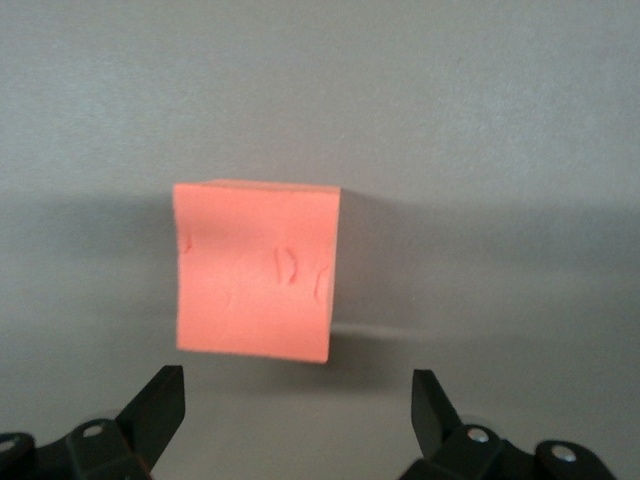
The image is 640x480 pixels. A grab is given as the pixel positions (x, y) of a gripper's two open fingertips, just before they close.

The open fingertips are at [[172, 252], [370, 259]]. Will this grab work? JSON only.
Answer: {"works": true}

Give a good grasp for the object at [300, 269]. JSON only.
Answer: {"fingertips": [[177, 256], [365, 267]]}

